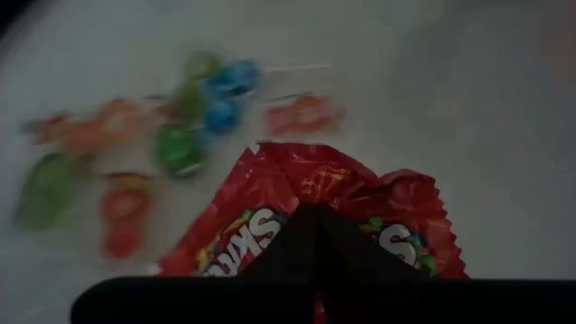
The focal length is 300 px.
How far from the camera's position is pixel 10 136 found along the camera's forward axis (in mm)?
181

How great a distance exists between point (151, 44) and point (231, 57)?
5.5cm

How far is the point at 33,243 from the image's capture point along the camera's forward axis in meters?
0.169

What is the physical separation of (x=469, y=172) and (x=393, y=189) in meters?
0.143

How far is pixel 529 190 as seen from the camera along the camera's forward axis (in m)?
0.218

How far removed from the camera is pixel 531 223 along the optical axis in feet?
0.696

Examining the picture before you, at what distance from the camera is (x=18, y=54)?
7.55 inches

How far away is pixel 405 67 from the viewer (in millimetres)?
227

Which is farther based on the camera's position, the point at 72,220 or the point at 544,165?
the point at 544,165

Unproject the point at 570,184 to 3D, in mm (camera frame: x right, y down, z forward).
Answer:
(215, 17, 223)

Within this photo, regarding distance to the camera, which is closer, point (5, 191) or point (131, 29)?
point (5, 191)

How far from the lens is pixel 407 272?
0.059m

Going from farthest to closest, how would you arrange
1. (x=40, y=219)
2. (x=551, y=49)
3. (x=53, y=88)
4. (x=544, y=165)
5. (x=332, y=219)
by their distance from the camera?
(x=551, y=49)
(x=544, y=165)
(x=53, y=88)
(x=40, y=219)
(x=332, y=219)

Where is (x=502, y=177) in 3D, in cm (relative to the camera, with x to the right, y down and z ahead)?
(15.9, 1.2, 21.7)

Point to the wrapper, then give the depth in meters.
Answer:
(311, 197), 0.109 meters

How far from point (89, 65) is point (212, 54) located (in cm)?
8.0

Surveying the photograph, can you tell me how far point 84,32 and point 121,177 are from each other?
0.346 feet

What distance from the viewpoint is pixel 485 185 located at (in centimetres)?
21.4
